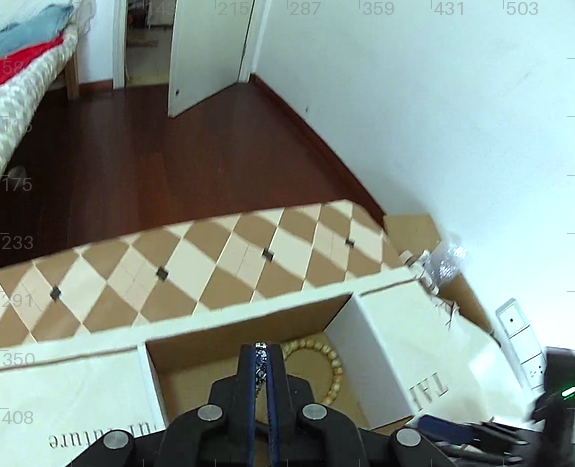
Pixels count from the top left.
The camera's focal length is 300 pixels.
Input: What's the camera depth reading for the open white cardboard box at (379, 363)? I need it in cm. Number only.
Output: 22.7
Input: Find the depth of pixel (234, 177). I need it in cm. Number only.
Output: 118.4
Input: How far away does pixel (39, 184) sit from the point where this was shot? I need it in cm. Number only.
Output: 89.5
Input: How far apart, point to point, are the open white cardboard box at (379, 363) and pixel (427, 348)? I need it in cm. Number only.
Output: 13.8
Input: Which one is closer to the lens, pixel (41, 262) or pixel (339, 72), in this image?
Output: pixel (41, 262)
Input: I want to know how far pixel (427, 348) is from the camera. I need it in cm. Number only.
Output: 32.2
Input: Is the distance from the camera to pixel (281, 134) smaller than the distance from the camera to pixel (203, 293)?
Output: No
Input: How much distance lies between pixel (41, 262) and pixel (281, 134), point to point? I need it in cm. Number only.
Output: 141.8
